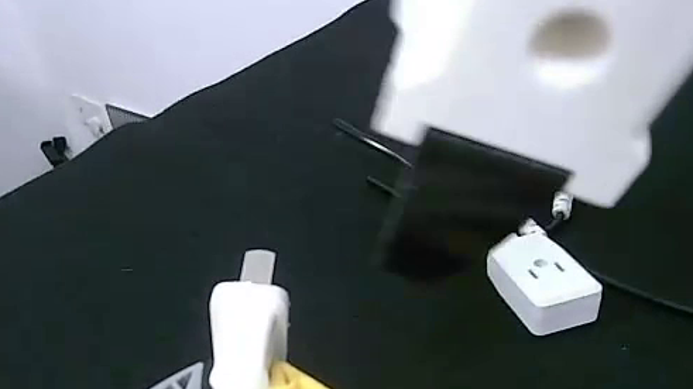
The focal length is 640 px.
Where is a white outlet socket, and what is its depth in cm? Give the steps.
Location: (544, 286)
Endpoints: (512, 311), (573, 259)
Span in pixels = √((573 - 512)² + (311 - 259)²) = 80 px
True span ≈ 3.5 cm
Depth = focal length · true span / span in pixels = 640 · 3.5 / 80 = 28.0 cm
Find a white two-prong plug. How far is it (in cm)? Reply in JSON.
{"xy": [243, 347], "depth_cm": 11.6}
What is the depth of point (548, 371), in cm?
27.4
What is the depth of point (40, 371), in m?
0.33
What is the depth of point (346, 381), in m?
0.29
